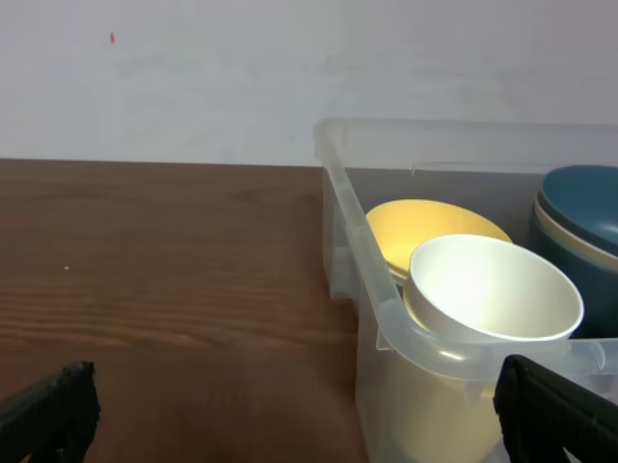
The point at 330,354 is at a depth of 0.319 m.
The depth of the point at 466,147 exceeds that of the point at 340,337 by 0.062 m.
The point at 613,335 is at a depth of 0.326 m.
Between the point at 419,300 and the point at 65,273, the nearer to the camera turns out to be the point at 419,300.
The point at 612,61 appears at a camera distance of 0.553 m.
